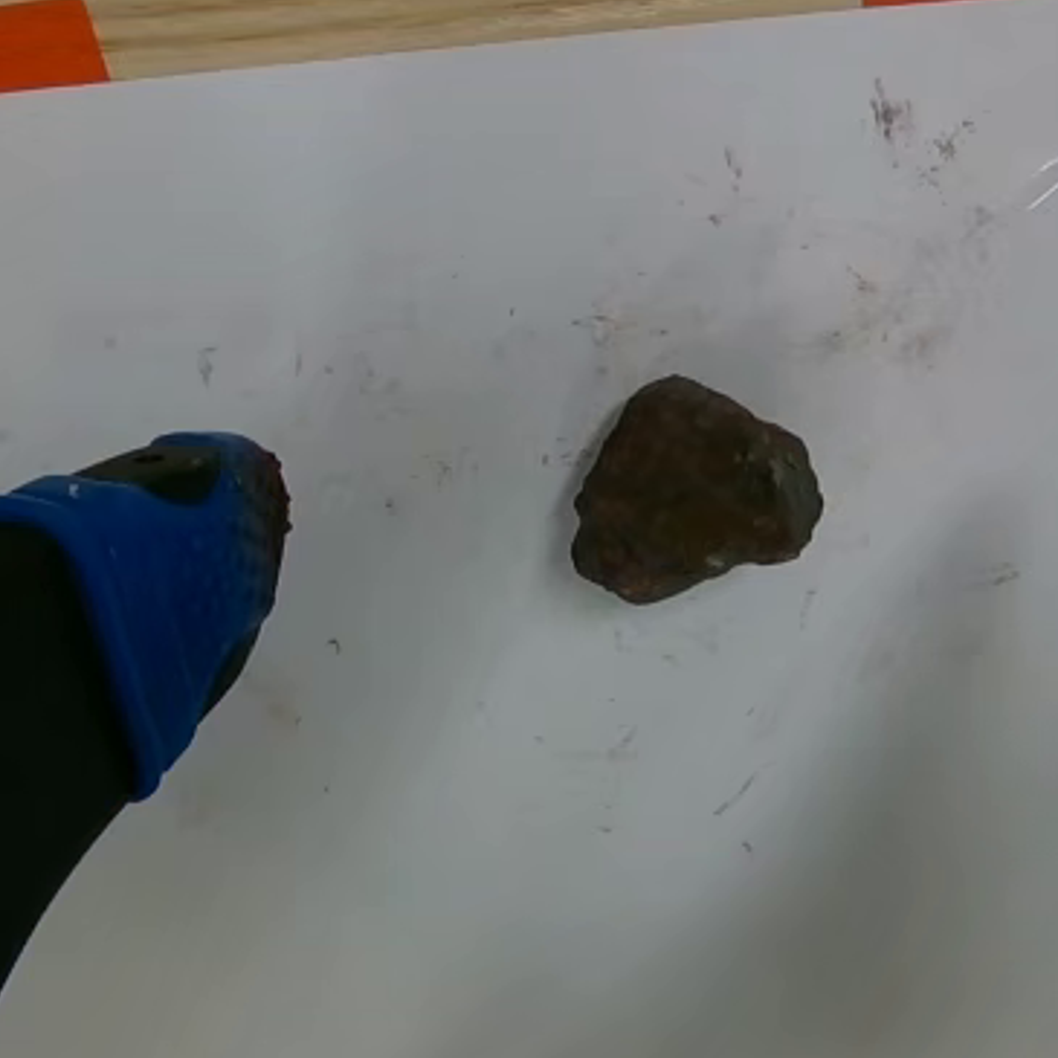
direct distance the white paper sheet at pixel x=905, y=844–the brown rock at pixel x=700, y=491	0.07 metres
